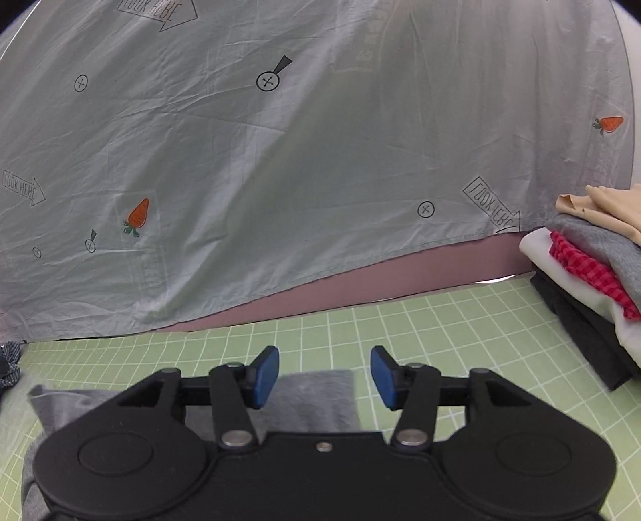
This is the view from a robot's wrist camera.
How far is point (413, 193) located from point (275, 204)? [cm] 22.1 centimetres
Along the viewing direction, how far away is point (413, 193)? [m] 0.456 metres
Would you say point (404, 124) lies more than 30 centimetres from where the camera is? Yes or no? Yes
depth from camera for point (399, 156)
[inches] 16.9 inches
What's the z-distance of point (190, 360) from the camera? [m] 0.316 metres
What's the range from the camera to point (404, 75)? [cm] 35.1 centimetres
